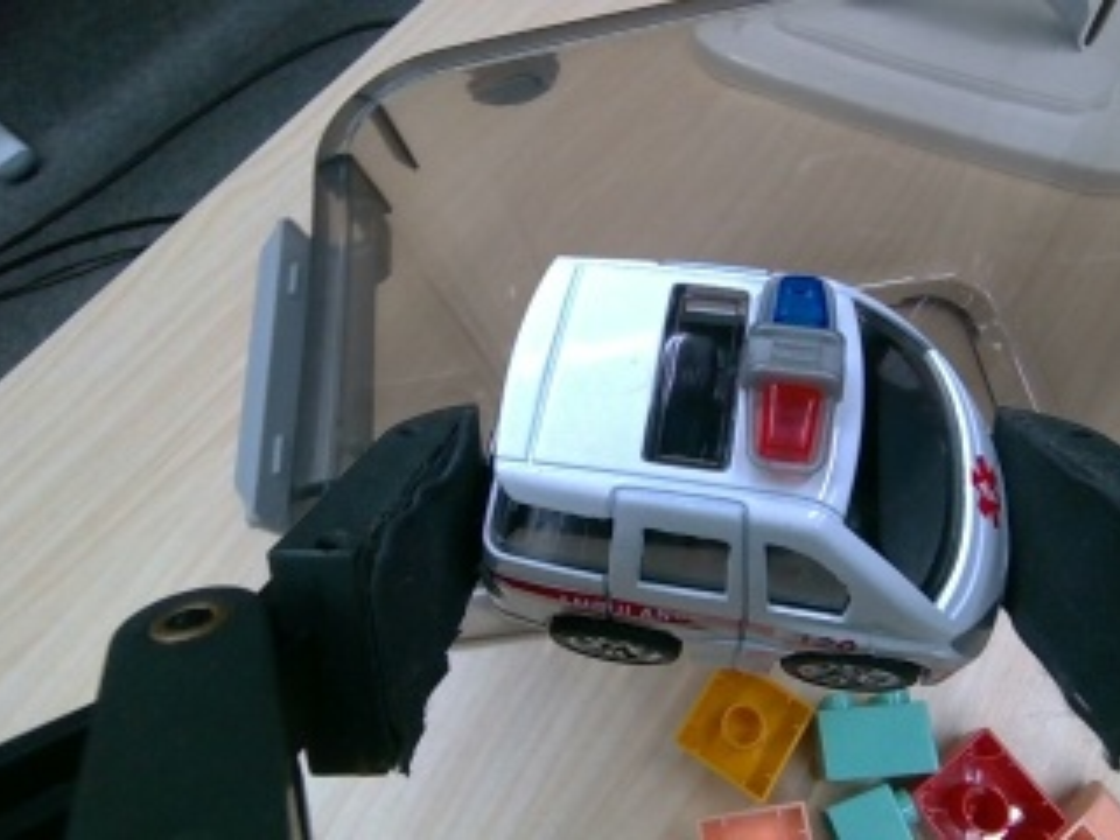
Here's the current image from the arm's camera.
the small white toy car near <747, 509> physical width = 0.060 m.
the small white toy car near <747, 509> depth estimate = 0.081 m.
